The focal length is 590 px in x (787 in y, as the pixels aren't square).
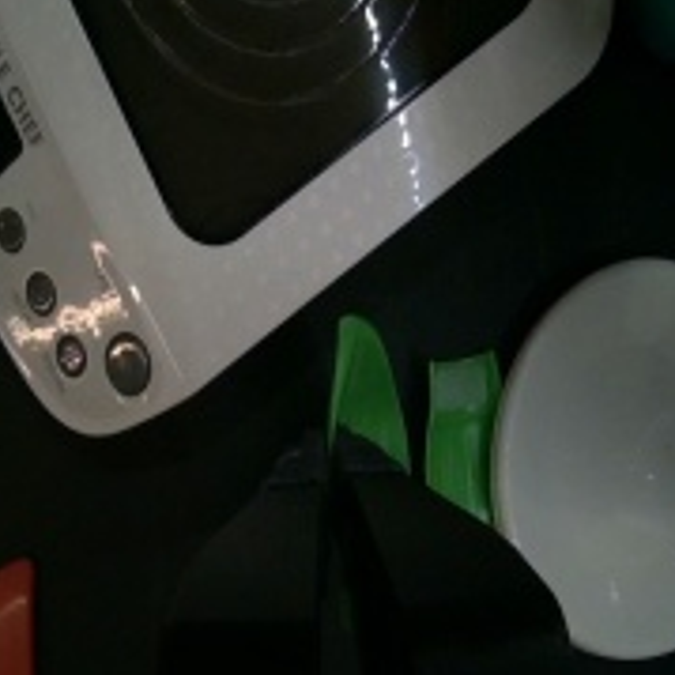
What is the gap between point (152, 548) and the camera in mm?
186

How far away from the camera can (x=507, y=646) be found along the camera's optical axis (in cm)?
7.1

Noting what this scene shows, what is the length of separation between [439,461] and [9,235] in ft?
0.449

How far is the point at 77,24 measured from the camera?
14.9 cm

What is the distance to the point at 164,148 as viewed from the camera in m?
0.155

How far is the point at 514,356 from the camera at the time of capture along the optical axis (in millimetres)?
203

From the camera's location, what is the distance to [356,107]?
164mm

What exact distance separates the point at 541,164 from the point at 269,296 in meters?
0.105

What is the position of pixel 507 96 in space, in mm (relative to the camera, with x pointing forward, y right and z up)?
(166, 46, 49)

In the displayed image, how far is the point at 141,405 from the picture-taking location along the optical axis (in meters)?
0.157

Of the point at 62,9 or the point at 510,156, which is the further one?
the point at 510,156

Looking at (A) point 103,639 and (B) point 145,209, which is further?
(A) point 103,639

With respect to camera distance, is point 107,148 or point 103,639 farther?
point 103,639

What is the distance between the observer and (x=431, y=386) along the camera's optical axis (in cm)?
19.6

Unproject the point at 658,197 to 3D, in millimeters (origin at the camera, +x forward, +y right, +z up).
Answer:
(212, 110, 36)

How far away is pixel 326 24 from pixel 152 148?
2.15 inches

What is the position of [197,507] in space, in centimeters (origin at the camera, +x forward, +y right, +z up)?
(18.8, -4.5, -4.1)

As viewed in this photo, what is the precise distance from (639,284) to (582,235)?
0.074 feet

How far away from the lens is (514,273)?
20.4 cm

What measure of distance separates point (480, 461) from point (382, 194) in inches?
3.04
